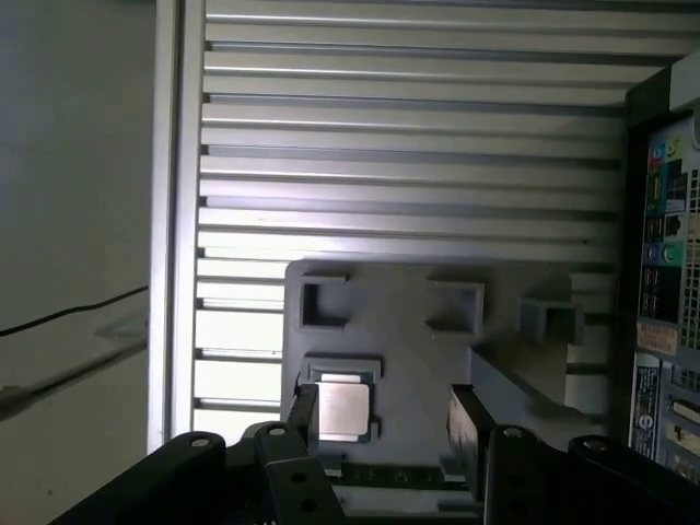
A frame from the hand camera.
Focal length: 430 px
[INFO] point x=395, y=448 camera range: 333 mm
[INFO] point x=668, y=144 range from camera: 286 mm
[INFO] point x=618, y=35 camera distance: 322 mm
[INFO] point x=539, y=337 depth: 291 mm
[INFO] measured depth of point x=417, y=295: 327 mm
